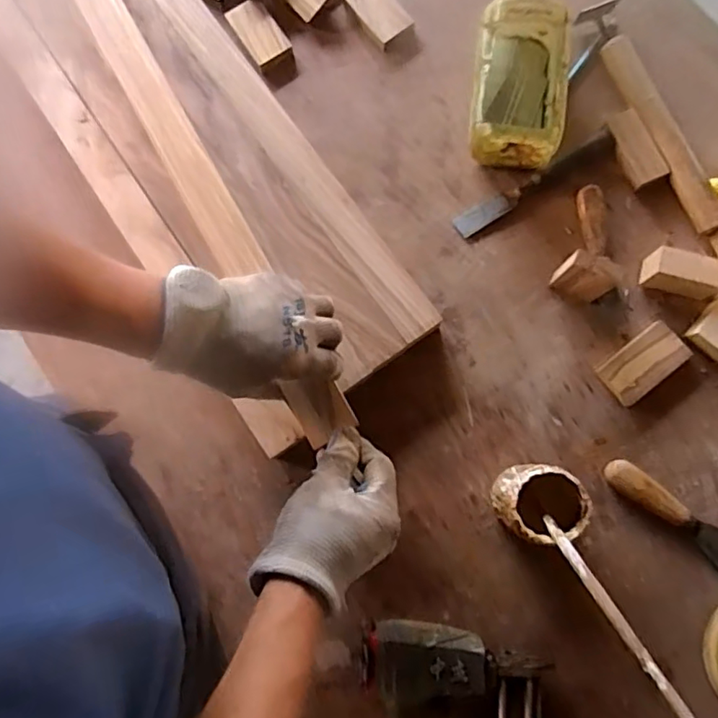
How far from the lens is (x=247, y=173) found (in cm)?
59.8

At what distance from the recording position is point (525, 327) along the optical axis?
60.4 cm

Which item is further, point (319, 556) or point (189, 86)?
point (189, 86)

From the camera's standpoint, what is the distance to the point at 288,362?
0.43 metres

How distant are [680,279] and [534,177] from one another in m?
0.18

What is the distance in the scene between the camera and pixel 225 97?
2.010 feet

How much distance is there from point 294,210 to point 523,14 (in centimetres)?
29.8

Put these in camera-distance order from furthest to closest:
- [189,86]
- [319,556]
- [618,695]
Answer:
1. [189,86]
2. [618,695]
3. [319,556]

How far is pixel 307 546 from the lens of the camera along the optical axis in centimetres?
41.5

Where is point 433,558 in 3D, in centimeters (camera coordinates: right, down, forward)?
(7.2, 19.5, 57.8)

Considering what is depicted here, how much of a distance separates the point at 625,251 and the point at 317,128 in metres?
0.36

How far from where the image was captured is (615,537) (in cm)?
57.0

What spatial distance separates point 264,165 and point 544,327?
1.107ft

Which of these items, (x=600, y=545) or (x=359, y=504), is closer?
(x=359, y=504)

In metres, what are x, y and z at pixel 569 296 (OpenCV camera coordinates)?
(0.216, -0.065, 0.600)

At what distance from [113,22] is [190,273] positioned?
0.35 m

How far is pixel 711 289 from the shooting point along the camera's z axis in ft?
1.89

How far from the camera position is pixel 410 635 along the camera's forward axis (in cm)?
52.3

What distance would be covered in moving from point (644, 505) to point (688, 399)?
0.377 feet

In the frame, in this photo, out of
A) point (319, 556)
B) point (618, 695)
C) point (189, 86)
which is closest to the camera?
point (319, 556)

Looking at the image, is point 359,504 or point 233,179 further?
point 233,179

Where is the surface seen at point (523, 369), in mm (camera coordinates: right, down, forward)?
(168, 9, 599)

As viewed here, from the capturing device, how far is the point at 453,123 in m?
0.64
